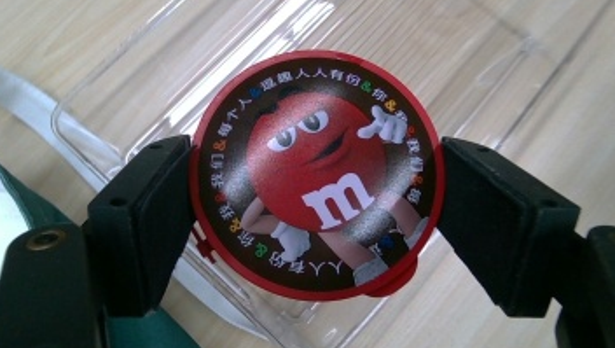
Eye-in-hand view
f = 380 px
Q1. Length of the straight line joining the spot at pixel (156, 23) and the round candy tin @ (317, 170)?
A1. 22.2 centimetres.

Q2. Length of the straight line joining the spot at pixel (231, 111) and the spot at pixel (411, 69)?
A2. 19.9 centimetres.

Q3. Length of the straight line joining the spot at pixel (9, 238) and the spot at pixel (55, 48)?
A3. 13.6 centimetres.

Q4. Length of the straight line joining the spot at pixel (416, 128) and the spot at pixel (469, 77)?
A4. 19.7 centimetres.

